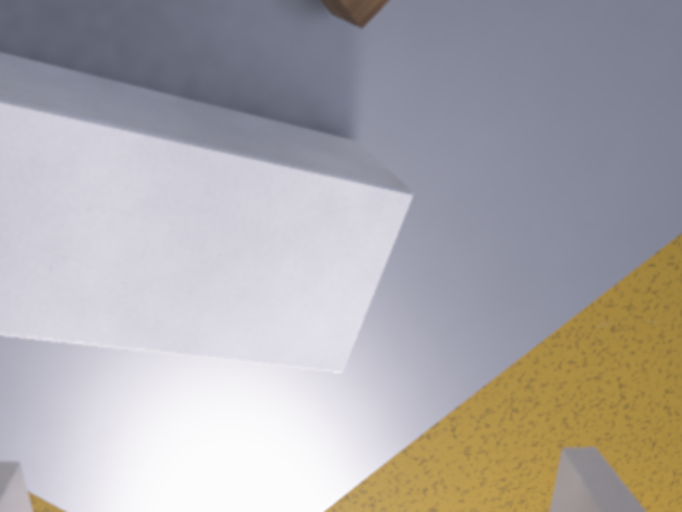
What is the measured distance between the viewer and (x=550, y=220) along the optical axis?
261 mm

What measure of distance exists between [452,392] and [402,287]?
0.061 metres

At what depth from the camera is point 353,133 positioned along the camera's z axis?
220mm

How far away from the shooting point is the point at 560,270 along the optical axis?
10.79 inches

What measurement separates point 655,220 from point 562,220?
42 mm

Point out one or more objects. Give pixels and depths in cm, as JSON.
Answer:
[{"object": "box", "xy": [134, 217], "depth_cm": 16.0}]

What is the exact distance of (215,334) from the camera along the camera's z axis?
18.2cm

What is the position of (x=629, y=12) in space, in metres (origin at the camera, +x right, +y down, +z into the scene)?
(0.091, -0.076, 0.234)

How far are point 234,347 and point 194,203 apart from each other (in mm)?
44

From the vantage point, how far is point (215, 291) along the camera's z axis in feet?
0.577

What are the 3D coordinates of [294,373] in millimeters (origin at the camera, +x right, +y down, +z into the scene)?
(-18, 45, 255)

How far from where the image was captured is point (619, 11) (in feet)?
0.763

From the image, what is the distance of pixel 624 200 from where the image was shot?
0.880 ft

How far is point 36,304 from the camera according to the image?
16.1 centimetres
